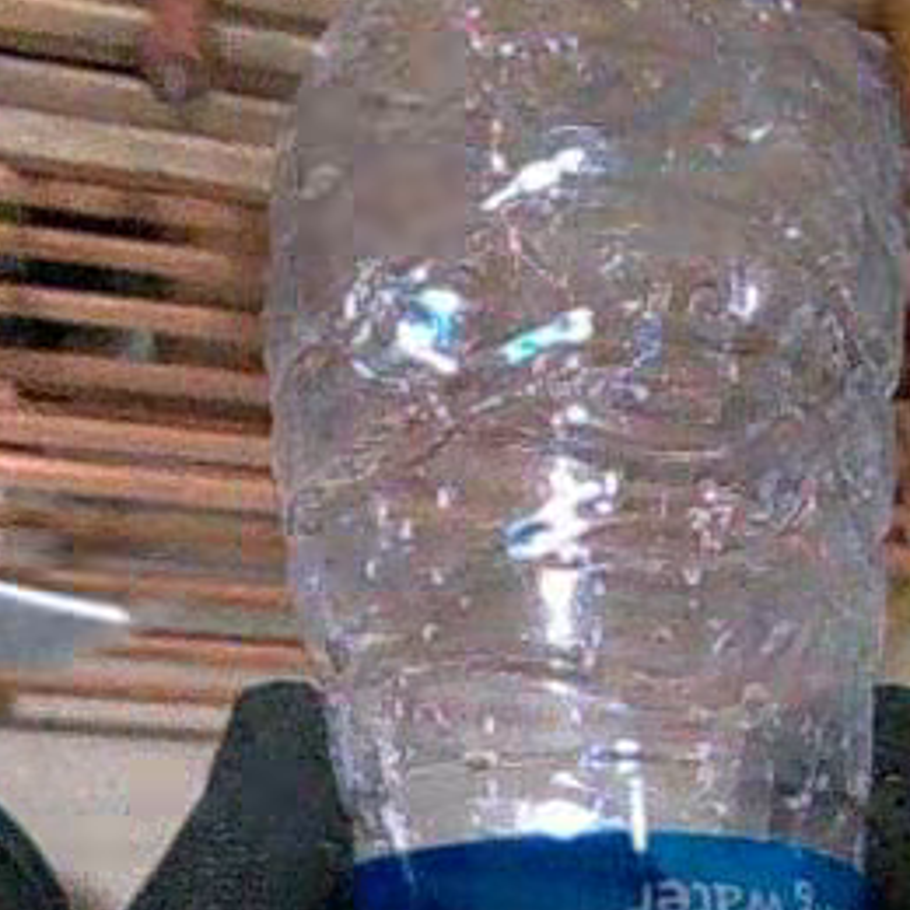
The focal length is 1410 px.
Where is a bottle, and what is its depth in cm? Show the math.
Position in the image: (586, 208)
Endpoints: (331, 706), (870, 704)
Size in the image = sqrt((870 - 331)^2 + (706 - 704)^2) = 539 px
Real size: about 3.1 cm
Distance = focal length * real size / size in the image = 1410 * 3.1 / 539 = 8.1 cm
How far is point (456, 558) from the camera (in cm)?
7.8
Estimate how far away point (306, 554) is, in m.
0.09
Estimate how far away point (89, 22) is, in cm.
55.3
